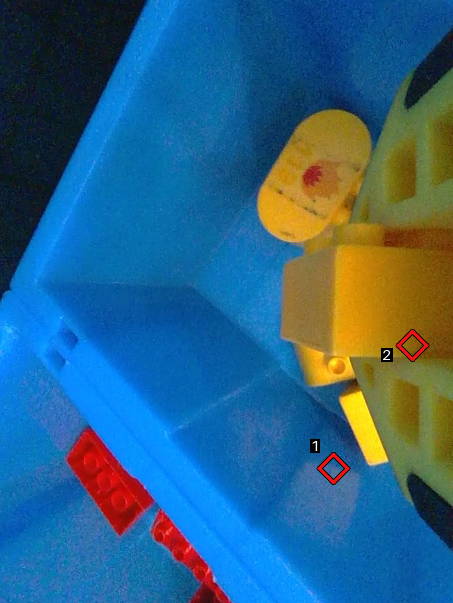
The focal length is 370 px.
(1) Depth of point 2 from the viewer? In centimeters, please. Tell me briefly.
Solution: The camera is separated from point 2 by 6.2 centimeters.
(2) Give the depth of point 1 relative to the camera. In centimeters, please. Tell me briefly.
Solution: The distance from the camera to point 1 is 14.9 centimeters.
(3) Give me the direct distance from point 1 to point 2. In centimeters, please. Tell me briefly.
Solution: Point 1 and point 2 are 10.7 centimeters apart.
